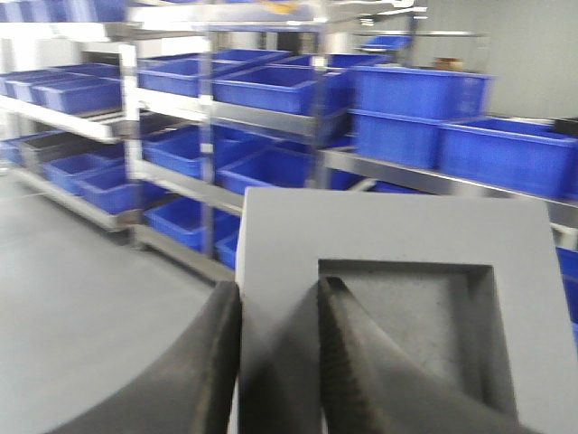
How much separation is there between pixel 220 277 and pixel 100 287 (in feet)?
2.096

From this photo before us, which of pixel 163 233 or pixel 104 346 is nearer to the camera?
pixel 104 346

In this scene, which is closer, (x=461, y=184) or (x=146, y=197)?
(x=461, y=184)

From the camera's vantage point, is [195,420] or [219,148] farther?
[219,148]

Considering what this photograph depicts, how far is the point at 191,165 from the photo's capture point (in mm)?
2266

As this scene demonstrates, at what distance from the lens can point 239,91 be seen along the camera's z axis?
75.27 inches

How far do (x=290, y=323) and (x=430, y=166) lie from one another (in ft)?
4.748

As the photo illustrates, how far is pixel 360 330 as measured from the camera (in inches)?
3.53

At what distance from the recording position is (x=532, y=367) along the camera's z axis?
11.7cm

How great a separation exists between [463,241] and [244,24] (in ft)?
6.038

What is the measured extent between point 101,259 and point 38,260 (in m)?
0.340

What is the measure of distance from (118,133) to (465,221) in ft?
8.855

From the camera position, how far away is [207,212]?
226.6 centimetres

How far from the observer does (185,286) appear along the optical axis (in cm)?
241.0

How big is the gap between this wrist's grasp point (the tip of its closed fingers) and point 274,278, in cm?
0.9

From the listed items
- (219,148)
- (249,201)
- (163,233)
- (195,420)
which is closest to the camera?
(195,420)

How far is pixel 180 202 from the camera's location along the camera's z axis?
2.731 m

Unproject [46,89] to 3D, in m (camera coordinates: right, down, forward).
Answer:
(-1.508, -0.700, 2.894)

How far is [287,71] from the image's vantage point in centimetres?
214.0

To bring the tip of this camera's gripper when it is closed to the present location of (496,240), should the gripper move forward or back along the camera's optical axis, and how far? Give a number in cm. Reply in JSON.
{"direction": "forward", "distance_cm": 2.1}

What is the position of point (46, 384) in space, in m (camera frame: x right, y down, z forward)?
(-0.867, 0.689, 1.665)

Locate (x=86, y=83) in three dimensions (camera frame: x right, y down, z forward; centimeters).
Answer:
(-134.0, -79.3, 309.7)

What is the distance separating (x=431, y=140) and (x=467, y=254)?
1381mm

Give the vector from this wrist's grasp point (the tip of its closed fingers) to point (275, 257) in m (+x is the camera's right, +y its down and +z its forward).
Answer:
(-0.001, -0.014, 0.003)

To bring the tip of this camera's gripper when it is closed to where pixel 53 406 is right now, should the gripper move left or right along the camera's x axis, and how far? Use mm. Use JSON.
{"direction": "left", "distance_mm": 792}

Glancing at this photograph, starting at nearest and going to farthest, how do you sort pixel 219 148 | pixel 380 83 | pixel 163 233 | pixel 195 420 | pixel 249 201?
1. pixel 195 420
2. pixel 249 201
3. pixel 380 83
4. pixel 219 148
5. pixel 163 233

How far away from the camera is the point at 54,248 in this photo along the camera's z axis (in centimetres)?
275.2
